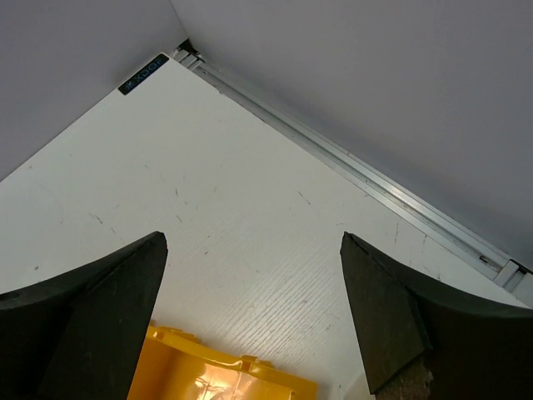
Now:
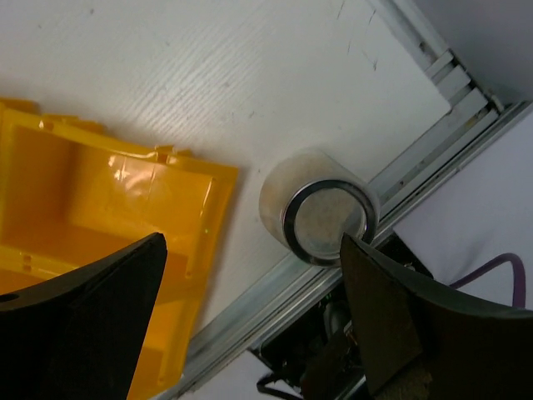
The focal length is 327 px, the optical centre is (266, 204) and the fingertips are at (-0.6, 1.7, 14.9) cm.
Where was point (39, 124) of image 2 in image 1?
[154, 334]
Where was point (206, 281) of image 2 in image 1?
out of view
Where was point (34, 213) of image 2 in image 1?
out of view
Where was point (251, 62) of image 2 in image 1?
[325, 281]
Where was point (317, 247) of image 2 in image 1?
out of view
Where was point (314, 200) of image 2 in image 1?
out of view
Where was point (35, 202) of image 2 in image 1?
out of view
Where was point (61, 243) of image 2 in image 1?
out of view
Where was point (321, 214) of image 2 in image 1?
out of view
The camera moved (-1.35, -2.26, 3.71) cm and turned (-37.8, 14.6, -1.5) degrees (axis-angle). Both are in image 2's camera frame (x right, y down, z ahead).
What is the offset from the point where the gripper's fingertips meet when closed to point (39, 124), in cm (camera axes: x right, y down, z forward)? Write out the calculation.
Same point in image 1: (154, 334)
Lens distortion: small, but the shift is too small to rely on once the turn is undone
Estimated depth: about 24.4 cm
Right of the camera: about -17.2 cm
Down from the camera: about -6.1 cm
From the fingertips = (right, down, depth) - fingertips = (-17.2, -6.1, 24.4) - (-0.6, 1.7, 14.9) = (-16.6, -7.8, 9.5) cm
Between the fingers? no
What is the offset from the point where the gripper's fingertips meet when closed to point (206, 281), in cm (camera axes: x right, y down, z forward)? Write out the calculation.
Same point in image 1: out of view, so can't triangulate
Estimated depth: about 32.0 cm
Right of the camera = (x - centre x) * depth / focal length = (206 - 266) * 32.0 / 327 = -5.9 cm
Down from the camera = (y - centre y) * depth / focal length = (281 - 204) * 32.0 / 327 = 7.5 cm
From the fingertips = (right, down, depth) - fingertips = (-5.9, 7.5, 32.0) - (-0.6, 1.7, 14.9) = (-5.3, 5.8, 17.1) cm
Between the fingers? no
